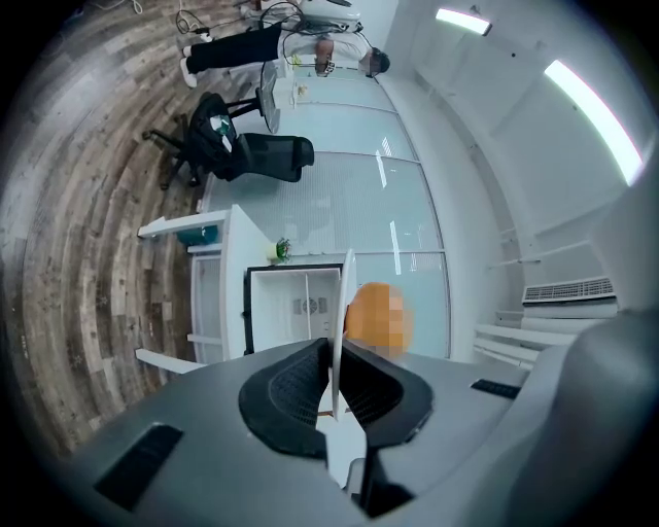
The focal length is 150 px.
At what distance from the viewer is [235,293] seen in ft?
1.917

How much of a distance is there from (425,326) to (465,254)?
86.6 cm

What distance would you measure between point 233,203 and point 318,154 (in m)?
0.938

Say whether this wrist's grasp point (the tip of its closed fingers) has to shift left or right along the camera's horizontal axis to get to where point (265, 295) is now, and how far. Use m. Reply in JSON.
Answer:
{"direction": "left", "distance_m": 0.341}

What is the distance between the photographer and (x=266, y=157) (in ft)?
3.180

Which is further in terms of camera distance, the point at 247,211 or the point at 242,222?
the point at 247,211

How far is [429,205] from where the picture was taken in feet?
4.507

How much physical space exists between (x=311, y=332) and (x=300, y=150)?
1276mm

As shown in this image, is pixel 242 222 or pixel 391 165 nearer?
pixel 242 222

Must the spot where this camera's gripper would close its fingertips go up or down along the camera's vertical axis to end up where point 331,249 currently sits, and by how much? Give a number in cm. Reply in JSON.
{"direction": "up", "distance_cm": 16.0}

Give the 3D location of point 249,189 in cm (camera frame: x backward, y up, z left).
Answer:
(-124.5, 66.7, 73.4)

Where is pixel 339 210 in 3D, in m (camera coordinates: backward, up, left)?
(-1.277, 0.447, -0.075)

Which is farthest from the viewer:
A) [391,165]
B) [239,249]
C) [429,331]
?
[391,165]

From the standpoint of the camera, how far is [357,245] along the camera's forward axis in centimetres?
124.4

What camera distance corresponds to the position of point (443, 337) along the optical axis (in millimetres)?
1194

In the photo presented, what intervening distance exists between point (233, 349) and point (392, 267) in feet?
3.969

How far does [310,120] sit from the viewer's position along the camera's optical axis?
1.428m

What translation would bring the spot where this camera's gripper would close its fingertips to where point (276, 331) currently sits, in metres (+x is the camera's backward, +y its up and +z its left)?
(-0.653, -0.315, 0.295)

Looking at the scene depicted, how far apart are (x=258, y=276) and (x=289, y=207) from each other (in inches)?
30.76

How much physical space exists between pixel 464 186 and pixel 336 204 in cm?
168.3

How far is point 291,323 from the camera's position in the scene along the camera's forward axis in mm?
803

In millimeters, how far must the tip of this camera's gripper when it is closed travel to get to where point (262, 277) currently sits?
673

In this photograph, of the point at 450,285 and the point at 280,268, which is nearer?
the point at 280,268

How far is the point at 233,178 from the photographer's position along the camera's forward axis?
3.104ft

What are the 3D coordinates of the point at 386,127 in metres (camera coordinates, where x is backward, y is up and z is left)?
(-1.518, 1.712, -0.706)

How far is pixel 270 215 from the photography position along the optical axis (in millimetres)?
1224

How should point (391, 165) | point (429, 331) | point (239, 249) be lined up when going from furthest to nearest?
1. point (391, 165)
2. point (429, 331)
3. point (239, 249)
